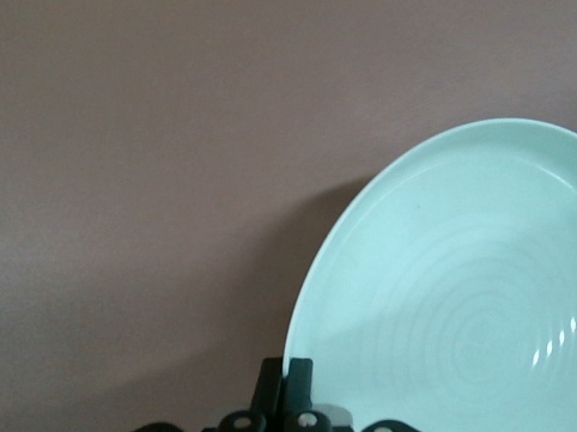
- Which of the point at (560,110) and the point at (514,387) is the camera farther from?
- the point at (560,110)
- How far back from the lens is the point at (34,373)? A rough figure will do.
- 22 centimetres
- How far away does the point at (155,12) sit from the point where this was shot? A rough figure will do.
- 22 centimetres
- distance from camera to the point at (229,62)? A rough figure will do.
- 22 centimetres
